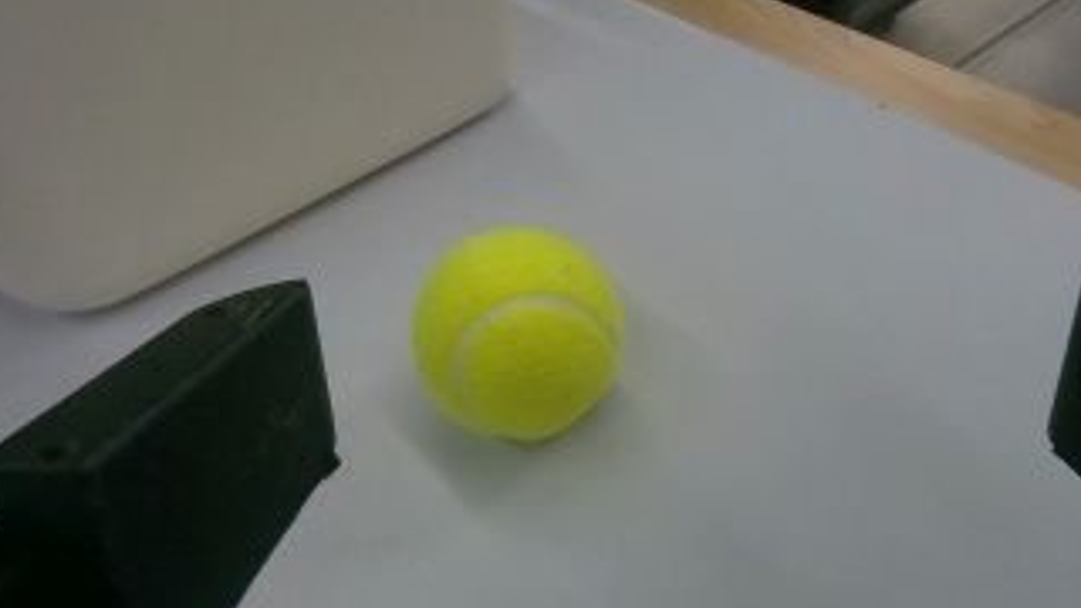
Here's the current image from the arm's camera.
The yellow-green tennis ball has a depth from the camera of 8.1 in.
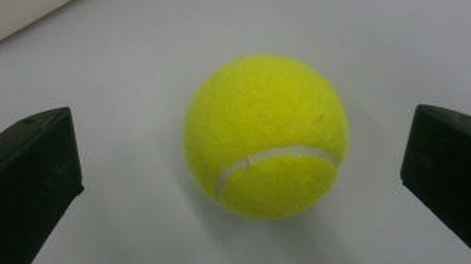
The yellow-green tennis ball has a depth from the camera of 4.3 in.
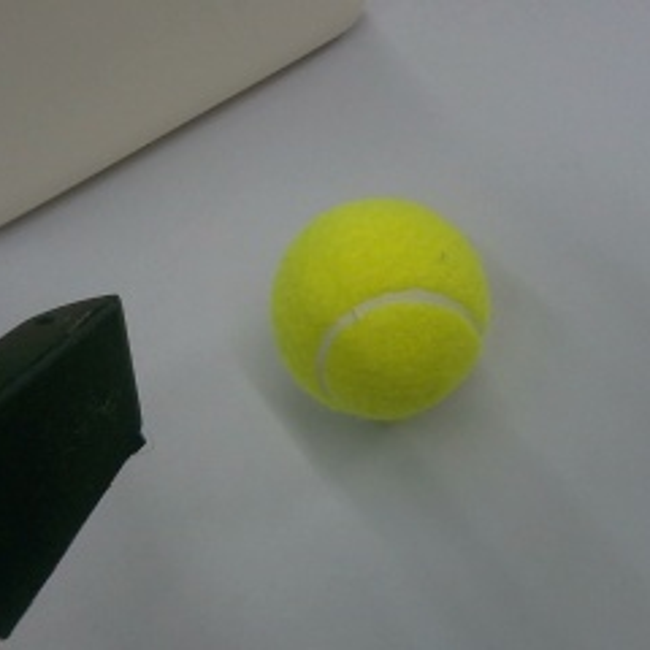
The yellow tennis ball has a depth from the camera of 6.0 in.
